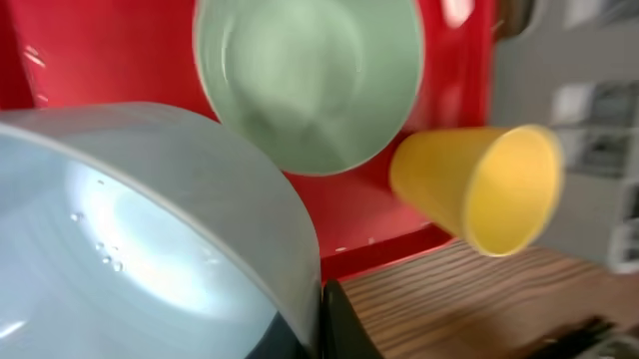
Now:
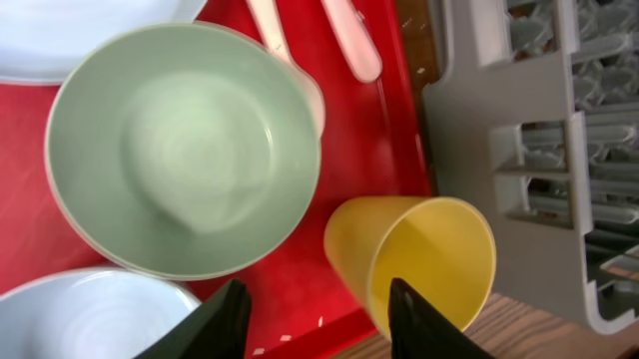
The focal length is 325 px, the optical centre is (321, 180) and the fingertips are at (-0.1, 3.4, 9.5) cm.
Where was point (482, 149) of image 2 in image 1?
[547, 106]
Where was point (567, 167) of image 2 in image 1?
[630, 122]
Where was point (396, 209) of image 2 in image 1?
[487, 137]
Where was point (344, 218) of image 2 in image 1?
[419, 148]
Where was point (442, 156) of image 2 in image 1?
[500, 112]
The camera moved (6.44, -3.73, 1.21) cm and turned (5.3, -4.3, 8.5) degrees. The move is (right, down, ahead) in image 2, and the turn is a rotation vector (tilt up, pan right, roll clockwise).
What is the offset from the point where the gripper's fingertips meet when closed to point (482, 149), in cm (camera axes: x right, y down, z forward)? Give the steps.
In image 1: (547, 106)
Lens distortion: small
Corrected for the turn = (547, 106) rotated by (-5.3, 4.3, -8.5) degrees = (568, 98)
Disparity in x = 568 − 482 = 86 px
Pixels from centre = 568 − 321 = 247 px
Depth = (focal length × move right − pixels from centre × move ahead) ÷ disparity = (325 × 6.44 − 247 × 1.21) ÷ 86 = (2093 − 298.87) ÷ 86 = 1794.13 ÷ 86 = 20.9 cm
Right of the camera = (x − centre x) × depth ÷ focal length = (482 − 321) × 20.9 ÷ 325 = 10.4 cm
Down from the camera = (y − centre y) × depth ÷ focal length = (149 − 180) × 20.9 ÷ 325 = -2.0 cm
Offset = (right, down, depth) − fingertips = (10.4, -2.0, 20.9) − (-0.1, 3.4, 9.5) = (10.5, -5.4, 11.4) cm
Would closing now pinch that exact spot? no
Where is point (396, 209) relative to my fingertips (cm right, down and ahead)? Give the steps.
In image 1: (487, 137)
Lens distortion: small
Corrected for the turn = (487, 137) rotated by (-5.3, 4.3, -8.5) degrees = (510, 140)
Disparity in x = 510 − 396 = 114 px
Pixels from centre = 510 − 321 = 189 px
Depth = (focal length × move right − pixels from centre × move ahead) ÷ disparity = (325 × 6.44 − 189 × 1.21) ÷ 114 = (2093 − 228.69) ÷ 114 = 1864.31 ÷ 114 = 16.4 cm
Right of the camera = (x − centre x) × depth ÷ focal length = (396 − 321) × 16.4 ÷ 325 = 3.8 cm
Down from the camera = (y − centre y) × depth ÷ focal length = (209 − 180) × 16.4 ÷ 325 = 1.5 cm
Offset = (right, down, depth) − fingertips = (3.8, 1.5, 16.4) − (-0.1, 3.4, 9.5) = (3.9, -1.9, 6.9) cm
Would closing now pinch that exact spot? no
